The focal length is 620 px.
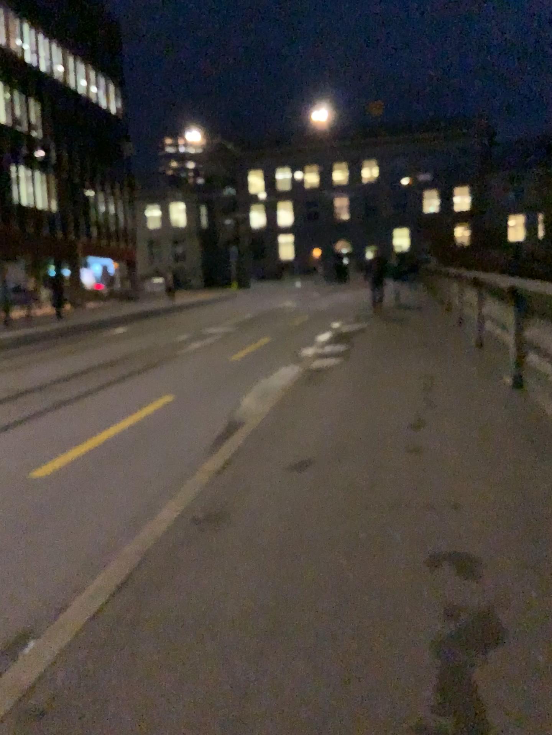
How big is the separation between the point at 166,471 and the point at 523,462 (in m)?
2.57

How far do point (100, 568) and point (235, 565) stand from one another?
78cm

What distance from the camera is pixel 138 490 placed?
4.40 m

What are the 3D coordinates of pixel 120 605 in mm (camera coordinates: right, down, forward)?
(-682, 1092, 2750)

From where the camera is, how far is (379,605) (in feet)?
8.47

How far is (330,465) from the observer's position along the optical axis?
4484mm

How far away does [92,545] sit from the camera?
357cm

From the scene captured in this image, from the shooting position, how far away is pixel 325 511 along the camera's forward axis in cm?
365

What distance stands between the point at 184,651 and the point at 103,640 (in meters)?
0.37

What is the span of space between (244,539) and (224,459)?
1579mm

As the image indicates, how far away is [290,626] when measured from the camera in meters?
2.49

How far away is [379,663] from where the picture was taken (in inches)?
87.0

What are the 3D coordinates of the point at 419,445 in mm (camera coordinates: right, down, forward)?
(1110, 656, 4758)

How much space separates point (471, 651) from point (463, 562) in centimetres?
68

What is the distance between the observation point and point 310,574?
290 cm

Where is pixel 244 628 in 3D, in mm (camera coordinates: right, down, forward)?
(-122, 1082, 2492)

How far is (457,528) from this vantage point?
3.24 metres
